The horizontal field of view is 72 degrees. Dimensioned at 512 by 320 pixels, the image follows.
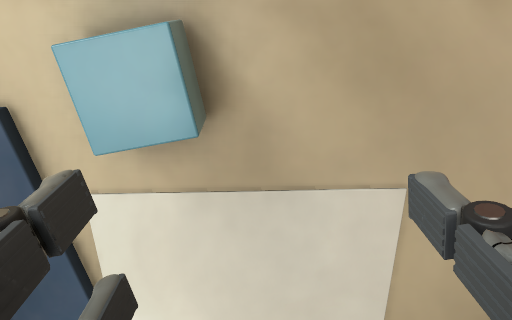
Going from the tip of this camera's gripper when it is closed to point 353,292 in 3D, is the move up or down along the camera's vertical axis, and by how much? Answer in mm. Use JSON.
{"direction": "down", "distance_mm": 115}

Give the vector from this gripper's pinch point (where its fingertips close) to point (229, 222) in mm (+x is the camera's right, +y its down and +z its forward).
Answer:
(-25, 34, 187)

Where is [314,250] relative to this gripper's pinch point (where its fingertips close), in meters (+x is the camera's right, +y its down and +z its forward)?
(0.059, 0.065, 0.202)

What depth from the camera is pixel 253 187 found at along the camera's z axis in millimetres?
328

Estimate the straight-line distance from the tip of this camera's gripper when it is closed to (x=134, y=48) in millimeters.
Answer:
149

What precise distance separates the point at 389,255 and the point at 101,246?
287mm

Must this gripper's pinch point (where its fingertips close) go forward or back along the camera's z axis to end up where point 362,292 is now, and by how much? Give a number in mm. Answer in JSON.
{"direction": "forward", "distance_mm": 224}

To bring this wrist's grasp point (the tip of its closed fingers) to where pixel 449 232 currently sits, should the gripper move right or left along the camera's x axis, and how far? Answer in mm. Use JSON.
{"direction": "right", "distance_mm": 65}

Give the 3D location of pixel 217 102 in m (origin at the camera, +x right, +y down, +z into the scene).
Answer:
(-0.032, -0.048, 0.296)

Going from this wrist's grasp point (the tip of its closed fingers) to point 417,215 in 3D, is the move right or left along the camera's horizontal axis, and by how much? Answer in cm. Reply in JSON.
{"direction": "right", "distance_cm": 6.4}

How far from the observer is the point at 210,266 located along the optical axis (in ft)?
1.181

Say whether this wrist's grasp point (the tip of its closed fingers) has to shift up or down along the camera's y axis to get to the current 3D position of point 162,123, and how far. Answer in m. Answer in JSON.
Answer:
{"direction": "up", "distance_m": 0.051}

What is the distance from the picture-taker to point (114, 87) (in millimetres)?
240

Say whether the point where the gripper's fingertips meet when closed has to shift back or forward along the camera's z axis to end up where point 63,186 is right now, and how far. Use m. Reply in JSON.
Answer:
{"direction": "back", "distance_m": 0.023}

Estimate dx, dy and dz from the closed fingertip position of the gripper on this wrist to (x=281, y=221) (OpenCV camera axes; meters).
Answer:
(0.025, 0.034, 0.188)

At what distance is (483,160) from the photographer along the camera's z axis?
0.320 meters

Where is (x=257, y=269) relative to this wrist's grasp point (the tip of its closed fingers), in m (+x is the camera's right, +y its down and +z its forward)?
(0.002, 0.087, 0.210)

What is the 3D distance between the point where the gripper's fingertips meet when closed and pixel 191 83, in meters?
0.145

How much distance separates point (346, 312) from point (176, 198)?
22.5cm

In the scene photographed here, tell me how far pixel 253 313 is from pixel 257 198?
14.3 centimetres
